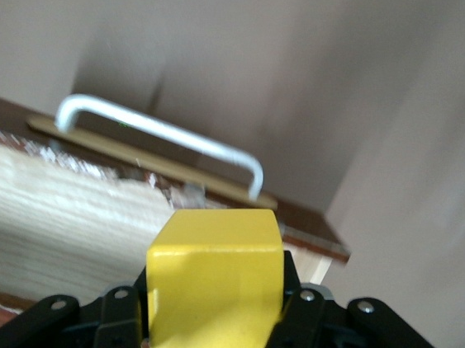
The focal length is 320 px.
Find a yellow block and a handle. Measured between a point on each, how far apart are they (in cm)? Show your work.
Yellow block: pixel (215, 261), depth ≈ 11.9 cm
Handle: pixel (75, 104), depth ≈ 24.4 cm
Offset in the image plane ≈ 14.2 cm
Depth offset = 24.4 − 11.9 = 12.5 cm
Straight-line distance = √(offset in the image plane² + depth offset²) = √(14.2² + 12.5²) = 18.9 cm
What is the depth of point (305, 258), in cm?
27.7
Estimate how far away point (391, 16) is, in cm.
37.4
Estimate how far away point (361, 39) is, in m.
0.381
